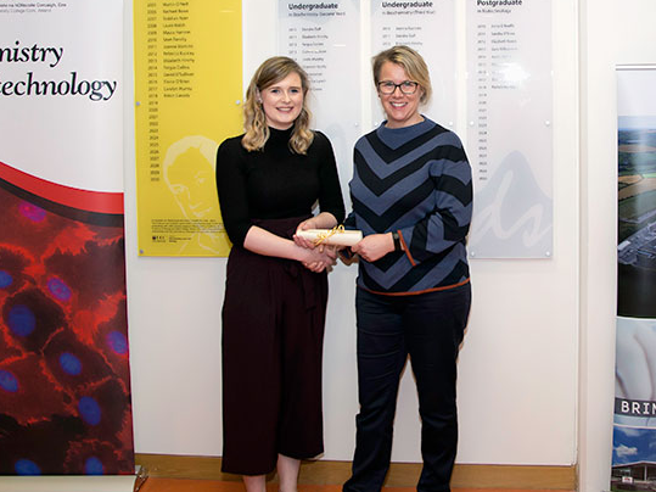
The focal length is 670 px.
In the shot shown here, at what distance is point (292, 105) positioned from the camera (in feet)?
7.98

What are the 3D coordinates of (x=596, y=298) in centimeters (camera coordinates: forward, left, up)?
(257, -106, -21)

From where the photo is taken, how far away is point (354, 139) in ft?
9.11

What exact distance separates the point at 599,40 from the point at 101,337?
2327 millimetres

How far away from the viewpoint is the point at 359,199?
2.39 metres

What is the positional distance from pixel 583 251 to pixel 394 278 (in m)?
0.86

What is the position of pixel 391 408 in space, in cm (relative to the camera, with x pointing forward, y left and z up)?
(244, -23, -60)

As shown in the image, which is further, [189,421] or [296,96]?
[189,421]

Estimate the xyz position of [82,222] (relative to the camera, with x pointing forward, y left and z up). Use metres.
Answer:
(2.84, 1.00, 0.10)

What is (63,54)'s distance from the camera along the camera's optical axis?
9.28 feet

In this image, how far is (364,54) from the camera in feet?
9.02

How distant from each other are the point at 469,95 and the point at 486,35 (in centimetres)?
25

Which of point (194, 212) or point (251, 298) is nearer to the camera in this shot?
point (251, 298)

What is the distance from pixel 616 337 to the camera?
96.4 inches

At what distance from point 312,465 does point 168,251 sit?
111 cm

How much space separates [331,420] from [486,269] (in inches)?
36.5

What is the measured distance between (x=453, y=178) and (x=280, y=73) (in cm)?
71

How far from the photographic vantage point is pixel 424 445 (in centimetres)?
245

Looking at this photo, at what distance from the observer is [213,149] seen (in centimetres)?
286

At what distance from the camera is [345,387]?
2865 millimetres
